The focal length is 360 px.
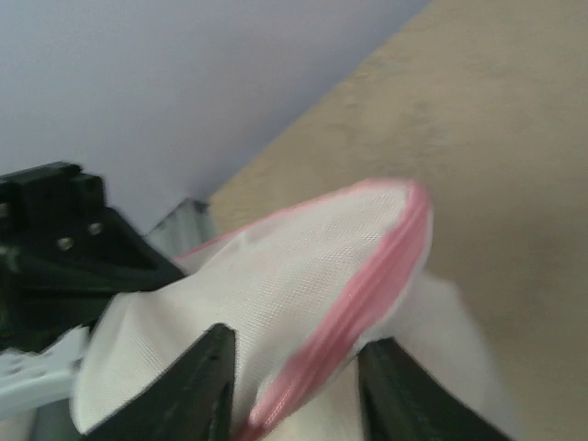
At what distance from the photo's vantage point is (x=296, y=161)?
1.730 ft

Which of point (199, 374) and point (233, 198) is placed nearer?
point (199, 374)

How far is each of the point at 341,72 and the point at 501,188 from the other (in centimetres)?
33.6

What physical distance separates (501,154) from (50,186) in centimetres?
38.0

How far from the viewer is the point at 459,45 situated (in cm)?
45.2

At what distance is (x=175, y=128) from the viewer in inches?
22.41

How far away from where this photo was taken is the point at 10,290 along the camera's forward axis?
17.6cm

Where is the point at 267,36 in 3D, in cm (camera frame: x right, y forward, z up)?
(-3.9, 52.6, 26.8)

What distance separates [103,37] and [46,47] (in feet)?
0.221

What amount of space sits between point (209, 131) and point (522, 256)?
18.73 inches

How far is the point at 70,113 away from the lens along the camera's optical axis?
49.9cm

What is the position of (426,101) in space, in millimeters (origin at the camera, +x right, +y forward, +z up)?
(163, 441, 144)

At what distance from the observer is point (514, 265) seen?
30.5 centimetres

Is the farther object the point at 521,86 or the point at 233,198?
the point at 233,198

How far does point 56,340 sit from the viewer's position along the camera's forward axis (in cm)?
20.0

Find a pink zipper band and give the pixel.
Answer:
[367,294]

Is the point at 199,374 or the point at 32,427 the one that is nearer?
the point at 199,374

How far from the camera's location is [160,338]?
0.159 metres
